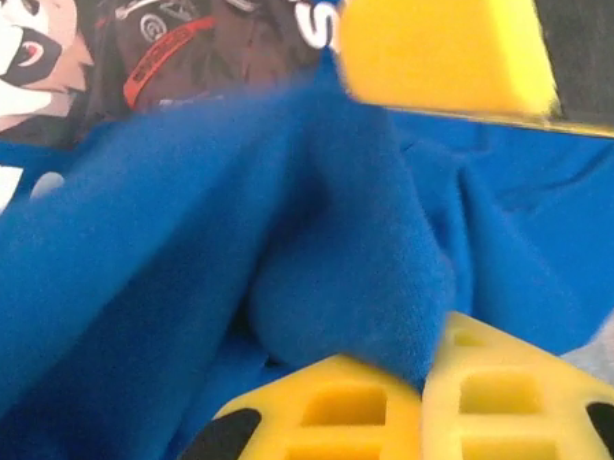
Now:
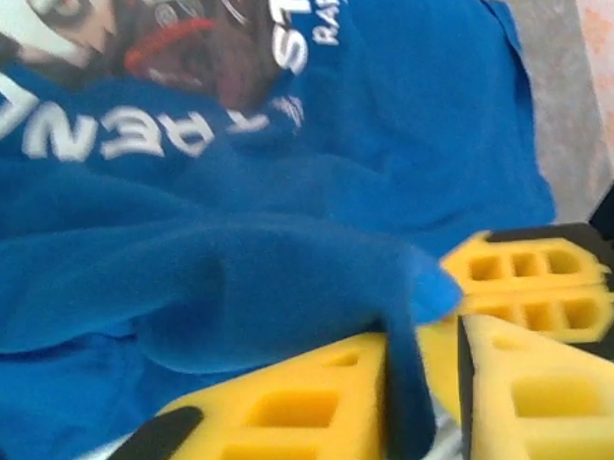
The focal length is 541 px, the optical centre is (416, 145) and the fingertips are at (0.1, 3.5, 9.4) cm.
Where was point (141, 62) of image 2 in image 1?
[144, 93]
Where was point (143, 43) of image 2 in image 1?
[137, 69]
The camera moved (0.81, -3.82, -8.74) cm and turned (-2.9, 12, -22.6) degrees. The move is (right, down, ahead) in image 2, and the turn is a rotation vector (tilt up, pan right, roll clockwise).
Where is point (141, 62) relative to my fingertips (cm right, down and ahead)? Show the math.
In image 1: (144, 93)
Lens distortion: small
Without the rotation = (144, 93) rotated by (2.9, -12, 22.6) degrees = (37, -83)
Shift in y = -83 − 62 = -145 px
Pixels from centre = -83 − 145 = -228 px
Depth = (focal length × move down − pixels from centre × move ahead) ÷ shift = (541 × (-3.82) − (-228) × (-8.74)) ÷ (-145) = (-2066.62 − 1992.72) ÷ (-145) = -4059.34 ÷ (-145) = 28.0 cm
Right of the camera ≈ -14.4 cm
Down from the camera ≈ -4.3 cm
Offset = (right, down, depth) − fingertips = (-14.4, -4.3, 28.0) − (0.1, 3.5, 9.4) = (-14.5, -7.8, 18.6) cm
Would closing now pinch that exact spot? no
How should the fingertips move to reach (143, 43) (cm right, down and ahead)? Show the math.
In image 1: (137, 69)
Lens distortion: small
Without the rotation = (137, 69) rotated by (2.9, -12, 22.6) degrees = (39, -113)
Shift in y = -113 − 43 = -156 px
Pixels from centre = -113 − 145 = -258 px
Depth = (focal length × move down − pixels from centre × move ahead) ÷ shift = (541 × (-3.82) − (-258) × (-8.74)) ÷ (-156) = (-2066.62 − 2254.92) ÷ (-156) = -4321.54 ÷ (-156) = 27.7 cm
Right of the camera ≈ -14.2 cm
Down from the camera ≈ -5.3 cm
Offset = (right, down, depth) − fingertips = (-14.2, -5.3, 27.7) − (0.1, 3.5, 9.4) = (-14.3, -8.8, 18.3) cm
Would closing now pinch that exact spot? no
